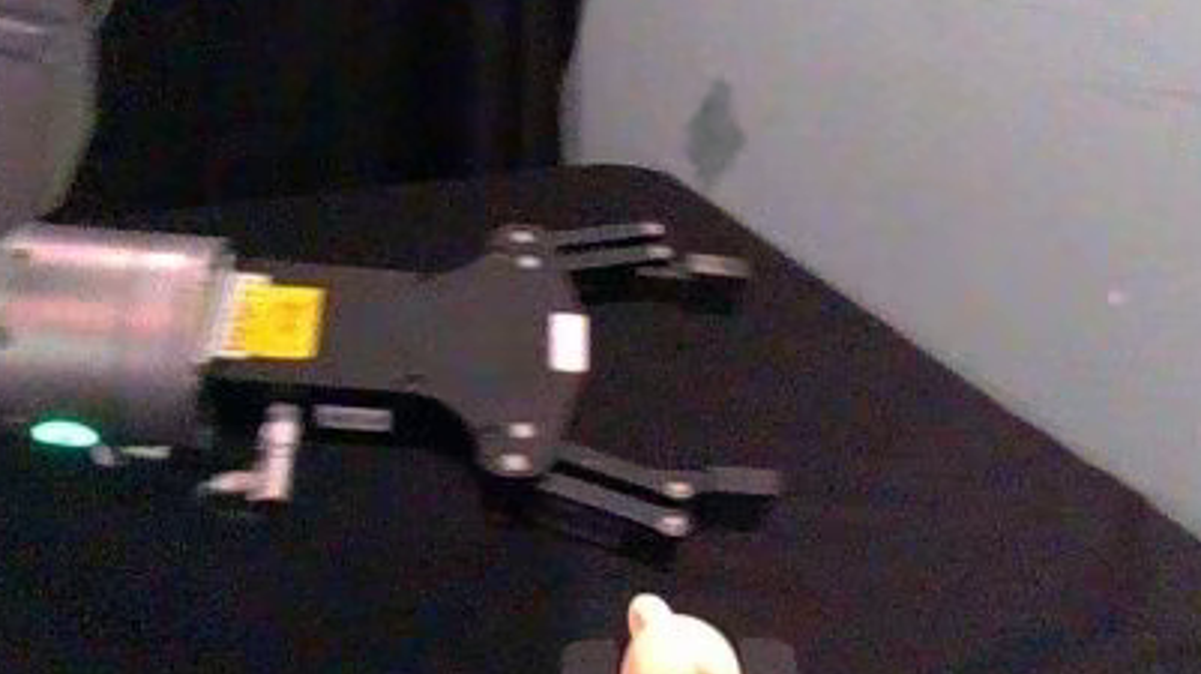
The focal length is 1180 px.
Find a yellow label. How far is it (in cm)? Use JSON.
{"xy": [280, 319], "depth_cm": 30.8}
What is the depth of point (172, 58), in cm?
85.2
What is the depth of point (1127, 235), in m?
0.49
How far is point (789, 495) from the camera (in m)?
0.50
